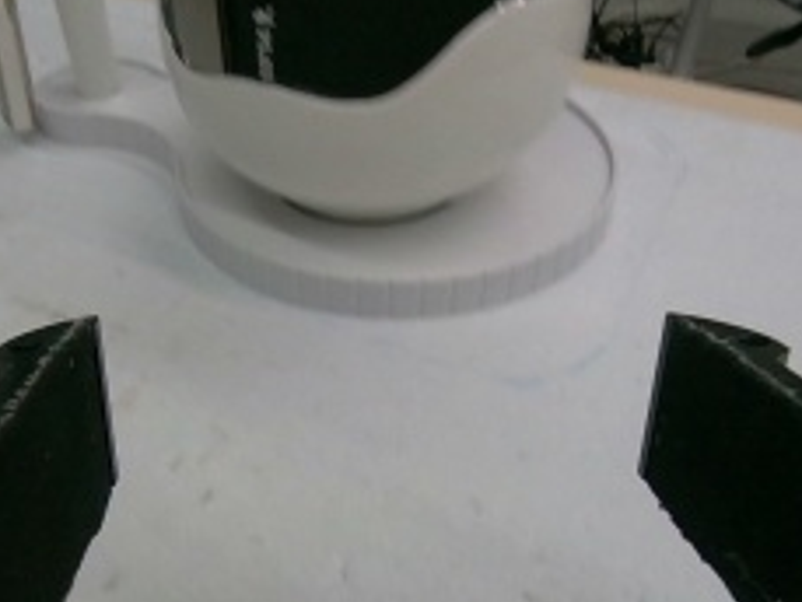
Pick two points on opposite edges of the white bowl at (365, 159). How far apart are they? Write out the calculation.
True size: about 11.2 cm
Edges: (199, 135), (564, 92)
Apparent size = sqrt((564 - 199)^2 + (135 - 92)^2) = 368 px
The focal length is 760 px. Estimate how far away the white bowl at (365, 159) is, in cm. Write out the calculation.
Depth = focal length * true size / apparent size = 760 * 11.2 / 368 = 23.1 cm
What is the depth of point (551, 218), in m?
0.26
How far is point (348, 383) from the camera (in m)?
0.23
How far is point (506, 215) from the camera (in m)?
0.26
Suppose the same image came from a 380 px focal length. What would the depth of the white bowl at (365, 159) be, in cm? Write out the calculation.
Depth = focal length * true size / apparent size = 380 * 11.2 / 368 = 11.6 cm
